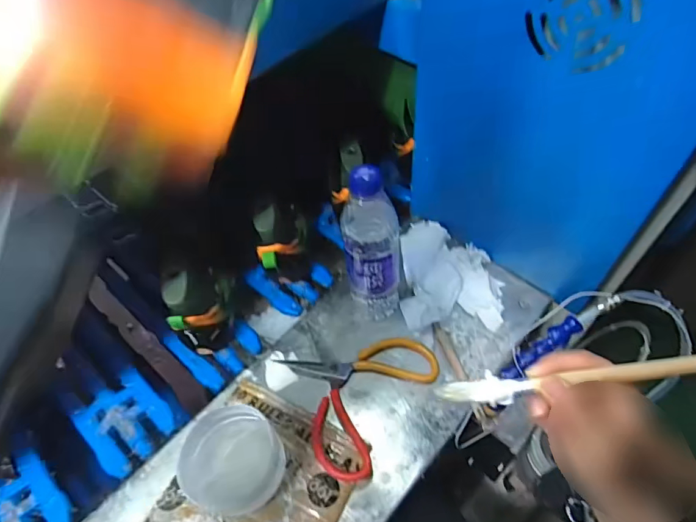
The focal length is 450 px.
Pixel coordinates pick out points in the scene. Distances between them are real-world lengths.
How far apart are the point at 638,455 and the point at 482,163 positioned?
391 millimetres

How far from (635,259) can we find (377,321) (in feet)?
1.083

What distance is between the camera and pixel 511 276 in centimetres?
63.7

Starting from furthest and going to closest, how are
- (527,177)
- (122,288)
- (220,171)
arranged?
(122,288) > (220,171) > (527,177)

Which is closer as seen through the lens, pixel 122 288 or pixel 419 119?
pixel 419 119

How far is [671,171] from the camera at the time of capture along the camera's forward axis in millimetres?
383

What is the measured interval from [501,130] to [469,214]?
0.147 metres

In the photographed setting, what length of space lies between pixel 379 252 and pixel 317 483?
0.842ft

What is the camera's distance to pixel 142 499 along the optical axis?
19.75 inches

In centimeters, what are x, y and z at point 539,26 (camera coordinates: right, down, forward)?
(16.7, -20.4, 38.9)

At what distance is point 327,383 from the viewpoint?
0.552m

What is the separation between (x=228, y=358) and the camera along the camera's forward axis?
61.5 cm

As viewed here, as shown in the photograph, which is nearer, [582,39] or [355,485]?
[582,39]

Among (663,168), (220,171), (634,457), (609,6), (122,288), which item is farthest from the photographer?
(122,288)

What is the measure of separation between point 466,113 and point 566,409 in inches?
14.36

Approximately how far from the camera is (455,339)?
581mm

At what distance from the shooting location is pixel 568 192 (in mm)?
501

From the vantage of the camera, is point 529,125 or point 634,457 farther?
point 529,125

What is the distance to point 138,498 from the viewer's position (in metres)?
0.501

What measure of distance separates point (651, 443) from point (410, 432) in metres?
0.280

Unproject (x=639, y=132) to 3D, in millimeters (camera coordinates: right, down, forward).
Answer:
(254, -112, 387)

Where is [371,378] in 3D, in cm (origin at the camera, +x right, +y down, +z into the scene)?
(2.9, 14.6, 56.0)

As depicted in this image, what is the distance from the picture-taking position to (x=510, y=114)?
501mm
